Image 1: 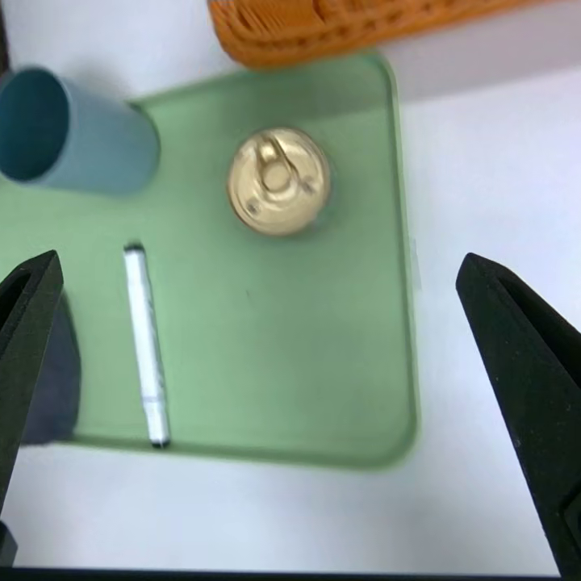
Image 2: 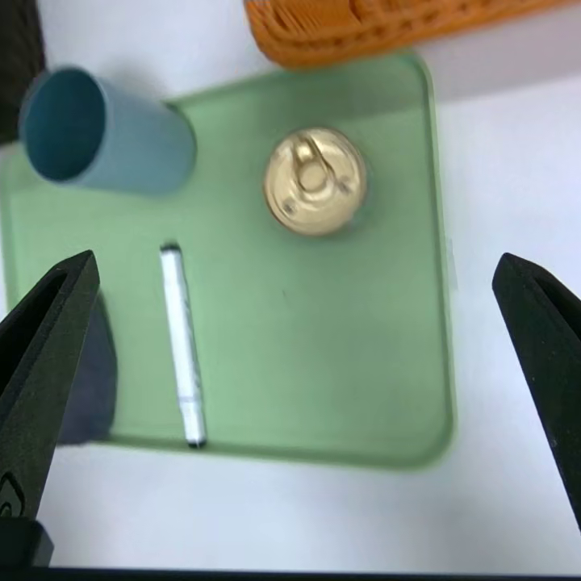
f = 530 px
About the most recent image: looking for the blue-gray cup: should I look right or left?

left

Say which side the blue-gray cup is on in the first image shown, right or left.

left

